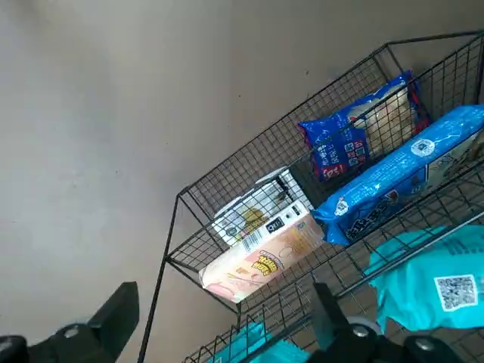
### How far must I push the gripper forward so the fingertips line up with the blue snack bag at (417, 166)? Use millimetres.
164

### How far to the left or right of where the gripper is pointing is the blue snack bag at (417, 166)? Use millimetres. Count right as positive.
195

